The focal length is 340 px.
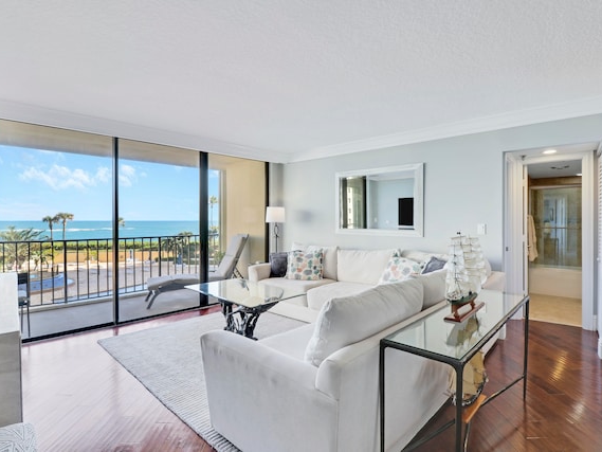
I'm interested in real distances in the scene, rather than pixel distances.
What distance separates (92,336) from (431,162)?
4.26 metres

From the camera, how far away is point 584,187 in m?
3.83

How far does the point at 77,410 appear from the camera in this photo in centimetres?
222

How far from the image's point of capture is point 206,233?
15.9 feet

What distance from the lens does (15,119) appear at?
3182 mm

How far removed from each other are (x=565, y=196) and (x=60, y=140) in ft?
24.1

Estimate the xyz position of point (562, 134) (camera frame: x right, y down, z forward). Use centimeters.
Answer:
(247, -86, 331)

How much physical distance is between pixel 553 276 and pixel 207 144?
5564 millimetres

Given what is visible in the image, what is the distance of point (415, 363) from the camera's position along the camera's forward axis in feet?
5.98

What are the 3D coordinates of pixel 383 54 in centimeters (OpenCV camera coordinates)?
(53, -111, 224)

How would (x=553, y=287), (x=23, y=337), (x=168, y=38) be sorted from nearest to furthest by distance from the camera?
(x=168, y=38)
(x=23, y=337)
(x=553, y=287)

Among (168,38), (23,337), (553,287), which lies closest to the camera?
(168,38)

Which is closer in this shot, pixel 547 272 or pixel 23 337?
pixel 23 337

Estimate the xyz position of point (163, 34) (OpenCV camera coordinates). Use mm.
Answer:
(-791, -1100, 1963)

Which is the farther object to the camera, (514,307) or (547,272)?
(547,272)

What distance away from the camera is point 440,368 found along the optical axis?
216 centimetres

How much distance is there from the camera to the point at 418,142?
423 cm

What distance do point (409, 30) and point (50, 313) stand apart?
184 inches

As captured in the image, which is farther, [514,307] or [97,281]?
[97,281]

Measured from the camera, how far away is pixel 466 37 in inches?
79.8

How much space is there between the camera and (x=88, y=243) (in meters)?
4.26

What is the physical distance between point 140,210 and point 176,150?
3.09 feet

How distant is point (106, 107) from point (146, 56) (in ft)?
4.38
